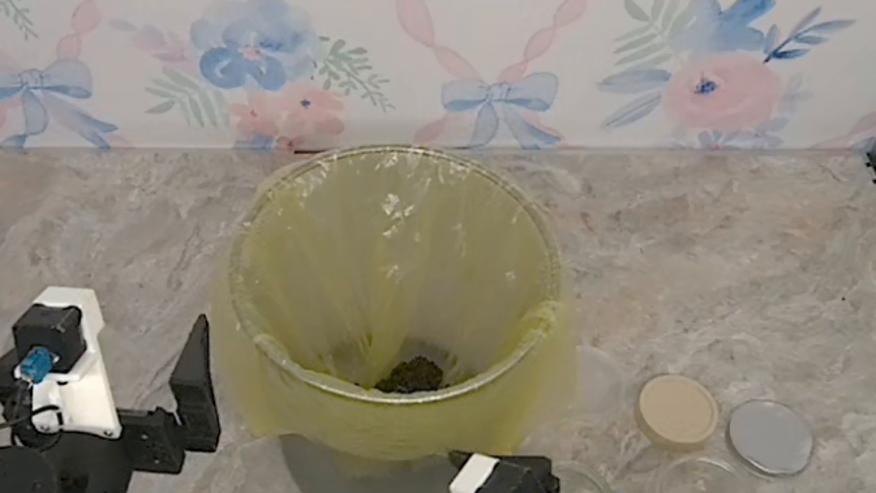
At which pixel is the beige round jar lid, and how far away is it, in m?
(674, 408), 0.992 m
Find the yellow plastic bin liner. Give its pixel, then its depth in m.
(430, 279), 0.896 m
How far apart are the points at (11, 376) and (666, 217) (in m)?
0.826
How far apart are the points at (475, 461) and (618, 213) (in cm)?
65.2
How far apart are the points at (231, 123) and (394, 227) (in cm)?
44.1
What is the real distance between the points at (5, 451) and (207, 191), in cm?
72.3
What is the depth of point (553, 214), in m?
1.181
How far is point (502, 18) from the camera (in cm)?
111.6
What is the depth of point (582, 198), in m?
1.197
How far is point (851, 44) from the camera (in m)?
1.149
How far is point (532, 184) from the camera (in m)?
1.211
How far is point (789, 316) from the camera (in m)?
1.086
